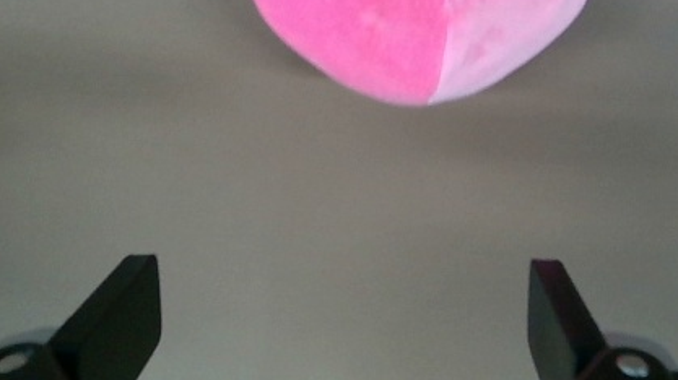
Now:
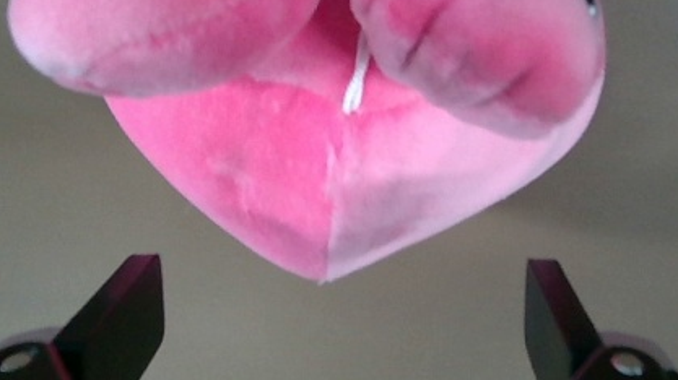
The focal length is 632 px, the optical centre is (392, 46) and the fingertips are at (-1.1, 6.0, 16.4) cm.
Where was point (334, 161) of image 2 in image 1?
out of view
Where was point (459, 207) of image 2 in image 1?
[514, 36]
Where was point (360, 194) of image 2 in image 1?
[463, 12]
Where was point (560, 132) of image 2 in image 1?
out of view
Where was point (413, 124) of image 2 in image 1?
out of view
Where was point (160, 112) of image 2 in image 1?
out of view
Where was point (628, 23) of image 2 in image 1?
out of view
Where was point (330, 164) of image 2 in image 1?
out of view
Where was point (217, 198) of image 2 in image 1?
[363, 45]
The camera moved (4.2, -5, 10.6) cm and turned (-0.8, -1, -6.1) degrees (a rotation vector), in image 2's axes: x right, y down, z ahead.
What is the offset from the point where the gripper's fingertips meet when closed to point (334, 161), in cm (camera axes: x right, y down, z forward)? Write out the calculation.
Match in image 1: out of view, so can't triangulate
Depth by eye ≈ 15.6 cm
Right of the camera = (x - centre x) · depth / focal length = (334 - 392) · 15.6 / 632 = -1.4 cm
Down from the camera = (y - centre y) · depth / focal length = (161 - 46) · 15.6 / 632 = 2.8 cm
Offset = (right, down, depth) - fingertips = (-1.4, 2.8, 15.6) - (-1.1, 6.0, 16.4) = (-0.3, -3.2, -0.8) cm
Between the fingers? no
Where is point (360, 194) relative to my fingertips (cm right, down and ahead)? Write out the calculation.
Match in image 1: (463, 12)
Lens distortion: small
Without the rotation = (463, 12) rotated by (0.8, 1, 6.1) degrees = (478, 11)
Parallax in y = 11 - 194 = -183 px
Pixels from centre = 11 - 46 = -35 px
Depth = (focal length · move down - pixels from centre · move ahead) / parallax = (632 · (-5) - (-35) · 10.6) / (-183) = (-3160 - (-371)) / (-183) = -2789 / (-183) = 15.2 cm
Right of the camera = (x - centre x) · depth / focal length = (360 - 392) · 15.2 / 632 = -0.8 cm
Down from the camera = (y - centre y) · depth / focal length = (194 - 46) · 15.2 / 632 = 3.6 cm
Offset = (right, down, depth) - fingertips = (-0.8, 3.6, 15.2) - (-1.1, 6.0, 16.4) = (0.3, -2.4, -1.2) cm
Between the fingers? no
